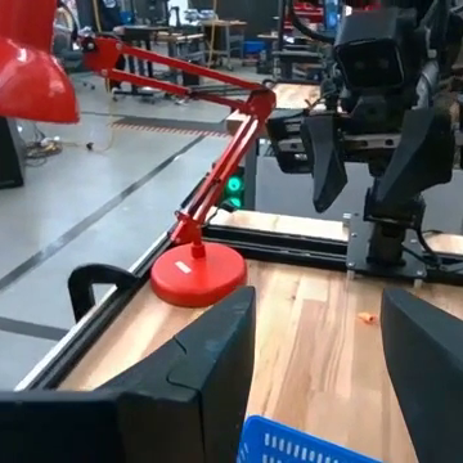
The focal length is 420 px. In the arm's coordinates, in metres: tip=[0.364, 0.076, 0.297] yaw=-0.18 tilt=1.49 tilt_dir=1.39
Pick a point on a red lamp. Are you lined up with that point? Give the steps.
Red lamp: at (1, 77)
Going straight down, the gripper lands: below the picture
Error right in the picture ≈ -0.268 m
Error up in the picture ≈ 0.306 m
Picture right, in the arm's axes = (cos(yaw), sin(yaw)) = (cos(-0.18), sin(-0.18)) = (0.984, -0.179)
Picture up, in the arm's axes = (-sin(yaw), cos(yaw)) = (0.179, 0.984)
Move = error right × picture right + error up × picture up = -0.268 × (0.984, -0.179) + 0.306 × (0.179, 0.984) = (-0.209, 0.349) m
Target = tip + move = (0.364, 0.076) + (-0.209, 0.349) = (0.155, 0.425) m
Distance to move = √((-0.209)² + 0.349²) = 0.407 m
Lined up (within 0.02 m)? 0.407 ≥ 0.02, so no
